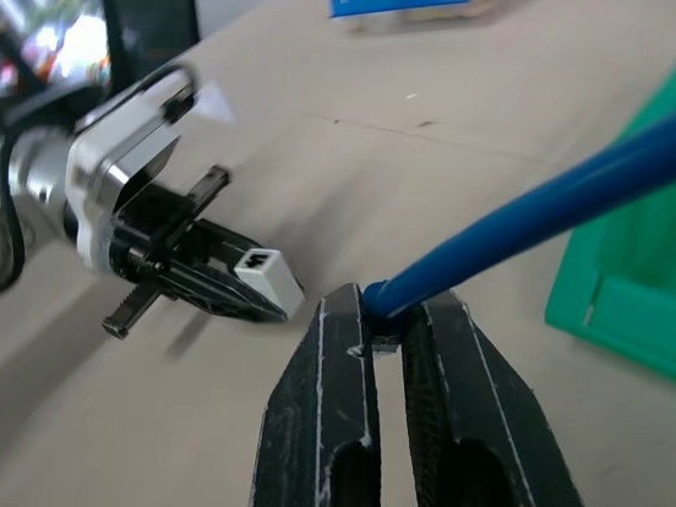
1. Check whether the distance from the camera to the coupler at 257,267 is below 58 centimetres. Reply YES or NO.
YES
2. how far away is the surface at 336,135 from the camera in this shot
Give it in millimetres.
388 millimetres
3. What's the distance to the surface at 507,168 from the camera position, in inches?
11.8 inches
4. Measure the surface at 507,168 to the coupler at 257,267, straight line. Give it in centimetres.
16.8 centimetres
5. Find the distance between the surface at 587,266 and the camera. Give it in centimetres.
17.4 centimetres
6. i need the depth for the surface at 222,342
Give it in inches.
10.7 inches
